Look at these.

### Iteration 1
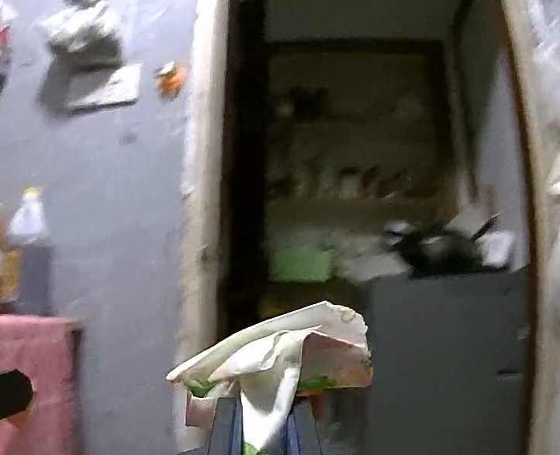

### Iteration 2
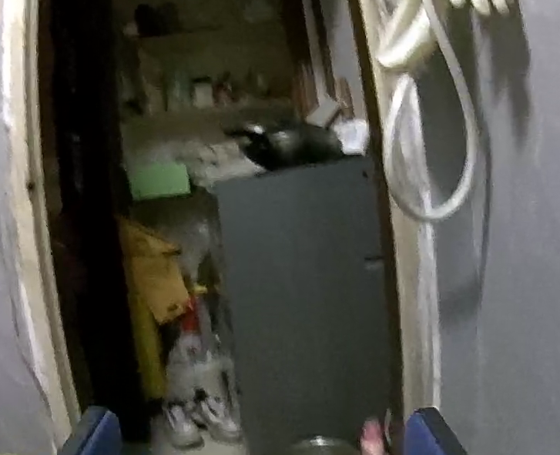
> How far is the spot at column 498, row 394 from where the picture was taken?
773mm.
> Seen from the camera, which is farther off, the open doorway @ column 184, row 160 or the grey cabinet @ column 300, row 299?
The open doorway.
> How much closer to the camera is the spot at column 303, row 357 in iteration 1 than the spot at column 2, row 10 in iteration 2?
638mm.
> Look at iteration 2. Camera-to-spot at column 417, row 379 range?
876mm.
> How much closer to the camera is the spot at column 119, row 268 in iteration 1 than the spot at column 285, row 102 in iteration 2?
1217mm.
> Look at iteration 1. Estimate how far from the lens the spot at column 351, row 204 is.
2170mm.
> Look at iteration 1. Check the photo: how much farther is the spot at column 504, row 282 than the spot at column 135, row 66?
209mm.
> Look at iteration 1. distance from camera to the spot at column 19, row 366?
645mm.
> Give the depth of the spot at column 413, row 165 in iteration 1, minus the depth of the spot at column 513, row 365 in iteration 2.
1429mm.
